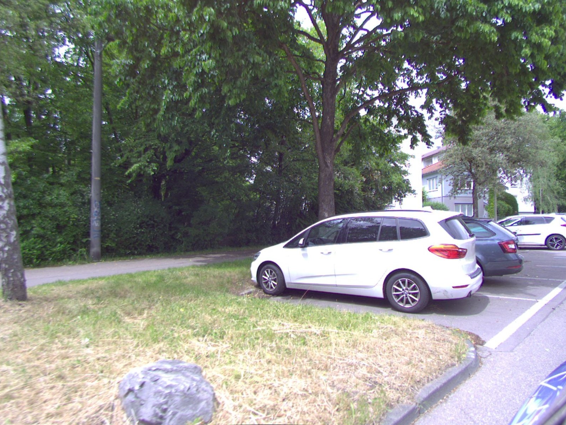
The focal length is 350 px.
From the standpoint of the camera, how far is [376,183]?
72.0ft

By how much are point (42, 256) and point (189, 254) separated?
4.59 meters

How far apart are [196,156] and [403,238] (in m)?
15.2

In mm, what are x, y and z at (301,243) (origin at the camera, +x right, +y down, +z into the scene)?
(363, 585, 6919)

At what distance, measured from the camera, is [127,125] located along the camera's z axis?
13.3 metres

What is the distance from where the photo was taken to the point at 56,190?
1129 centimetres

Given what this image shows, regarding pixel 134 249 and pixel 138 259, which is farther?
pixel 134 249

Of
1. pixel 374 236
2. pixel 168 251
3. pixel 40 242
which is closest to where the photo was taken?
pixel 374 236

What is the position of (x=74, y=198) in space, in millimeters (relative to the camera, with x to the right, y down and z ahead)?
(-7052, -471, 11591)

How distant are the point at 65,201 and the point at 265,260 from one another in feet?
25.9

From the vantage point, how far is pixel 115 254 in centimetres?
1248

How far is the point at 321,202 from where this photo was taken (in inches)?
451

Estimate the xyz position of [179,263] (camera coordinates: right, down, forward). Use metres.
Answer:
(-3.15, 1.50, 10.60)

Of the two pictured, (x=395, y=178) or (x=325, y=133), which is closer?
(x=325, y=133)

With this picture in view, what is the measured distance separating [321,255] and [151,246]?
11306 millimetres

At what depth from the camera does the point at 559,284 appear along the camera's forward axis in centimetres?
747

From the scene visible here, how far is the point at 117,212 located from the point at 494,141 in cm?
1937

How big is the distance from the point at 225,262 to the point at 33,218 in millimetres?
6310

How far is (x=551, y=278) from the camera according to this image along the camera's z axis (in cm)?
816

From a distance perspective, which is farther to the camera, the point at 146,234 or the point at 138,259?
the point at 146,234

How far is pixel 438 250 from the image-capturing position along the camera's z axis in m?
5.47

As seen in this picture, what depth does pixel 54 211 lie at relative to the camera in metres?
11.0

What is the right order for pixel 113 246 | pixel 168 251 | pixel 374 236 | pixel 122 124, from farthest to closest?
pixel 168 251 > pixel 122 124 > pixel 113 246 > pixel 374 236
